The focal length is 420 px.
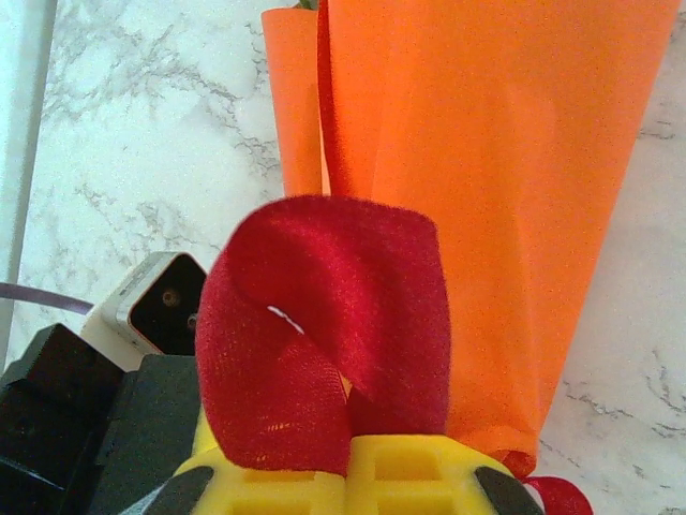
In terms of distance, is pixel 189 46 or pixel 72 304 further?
pixel 189 46

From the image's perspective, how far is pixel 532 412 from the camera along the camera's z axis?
0.119m

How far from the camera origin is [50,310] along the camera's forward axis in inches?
19.00

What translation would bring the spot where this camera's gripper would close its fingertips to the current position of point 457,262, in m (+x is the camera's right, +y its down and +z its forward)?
(0.029, -0.036, 0.017)

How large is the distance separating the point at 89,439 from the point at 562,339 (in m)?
0.158

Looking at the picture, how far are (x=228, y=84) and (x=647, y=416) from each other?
1.028 ft

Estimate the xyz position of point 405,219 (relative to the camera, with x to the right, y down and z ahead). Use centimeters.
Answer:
(0.9, -0.6, 6.0)

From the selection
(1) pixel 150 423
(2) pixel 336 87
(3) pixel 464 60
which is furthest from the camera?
(2) pixel 336 87

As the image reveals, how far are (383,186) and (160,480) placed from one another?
0.097m

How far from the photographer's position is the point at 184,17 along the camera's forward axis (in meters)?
0.351

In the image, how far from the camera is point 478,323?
0.373 feet

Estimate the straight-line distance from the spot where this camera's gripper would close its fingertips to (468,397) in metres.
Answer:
0.047

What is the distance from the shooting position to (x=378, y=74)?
5.05 inches

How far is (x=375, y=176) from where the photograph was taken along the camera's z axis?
113 mm

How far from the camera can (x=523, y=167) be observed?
0.101 m

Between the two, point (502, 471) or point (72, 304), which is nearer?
point (502, 471)

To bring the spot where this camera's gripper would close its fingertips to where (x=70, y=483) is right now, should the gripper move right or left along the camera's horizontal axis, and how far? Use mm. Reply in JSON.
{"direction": "left", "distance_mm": 84}

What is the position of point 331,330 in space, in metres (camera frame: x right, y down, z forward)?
(-0.002, 0.010, 0.062)

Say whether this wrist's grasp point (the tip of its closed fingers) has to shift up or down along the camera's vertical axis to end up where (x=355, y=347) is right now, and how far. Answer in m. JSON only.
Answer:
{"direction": "up", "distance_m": 0.023}

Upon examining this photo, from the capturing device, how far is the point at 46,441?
0.418 feet

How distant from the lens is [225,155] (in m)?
0.307

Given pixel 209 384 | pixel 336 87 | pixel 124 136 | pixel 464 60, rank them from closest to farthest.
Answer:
pixel 209 384 → pixel 464 60 → pixel 336 87 → pixel 124 136

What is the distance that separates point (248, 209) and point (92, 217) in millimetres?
241

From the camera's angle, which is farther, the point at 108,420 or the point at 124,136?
the point at 124,136

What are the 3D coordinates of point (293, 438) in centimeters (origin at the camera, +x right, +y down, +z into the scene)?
(-0.7, 2.6, 6.1)

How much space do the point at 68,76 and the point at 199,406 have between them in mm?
536

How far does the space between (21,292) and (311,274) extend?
0.207 metres
